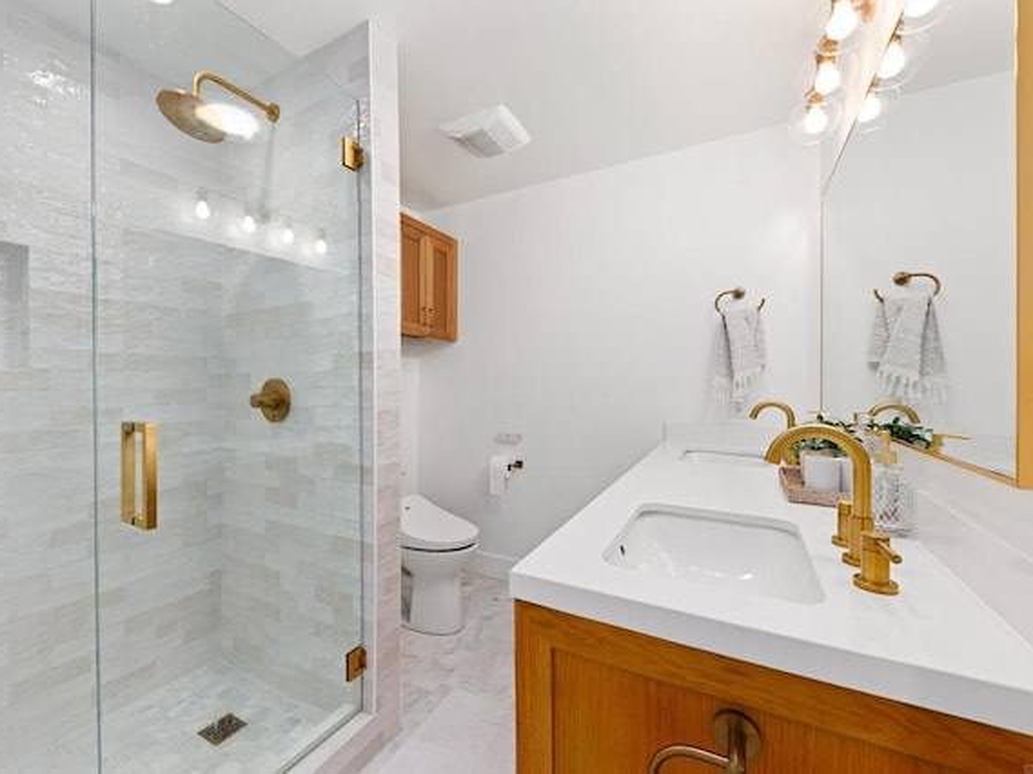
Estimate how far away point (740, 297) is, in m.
2.023
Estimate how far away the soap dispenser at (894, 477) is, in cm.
84.9
